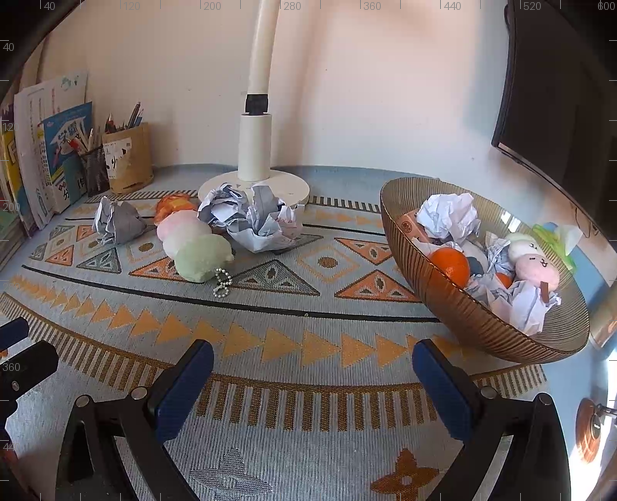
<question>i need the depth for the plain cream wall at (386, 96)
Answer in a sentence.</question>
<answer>It's 11.6 inches away.</answer>
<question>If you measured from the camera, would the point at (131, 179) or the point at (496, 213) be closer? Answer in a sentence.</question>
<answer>The point at (496, 213) is nearer.</answer>
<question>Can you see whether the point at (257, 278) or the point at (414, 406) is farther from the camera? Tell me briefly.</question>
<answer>Probably the point at (257, 278).</answer>
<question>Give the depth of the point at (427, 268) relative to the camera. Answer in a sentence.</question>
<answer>It's 5.1 inches away.</answer>
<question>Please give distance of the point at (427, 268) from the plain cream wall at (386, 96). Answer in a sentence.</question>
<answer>It comes to 13.2 inches.</answer>
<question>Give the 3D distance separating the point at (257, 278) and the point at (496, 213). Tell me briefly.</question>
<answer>About 13.0 inches, straight-line.</answer>
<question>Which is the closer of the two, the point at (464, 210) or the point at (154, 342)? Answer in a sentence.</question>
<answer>The point at (154, 342) is nearer.</answer>
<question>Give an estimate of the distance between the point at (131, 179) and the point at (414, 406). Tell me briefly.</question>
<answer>Around 19.4 inches.</answer>
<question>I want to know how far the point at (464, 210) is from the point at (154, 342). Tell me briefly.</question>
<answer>Looks like 11.3 inches.</answer>
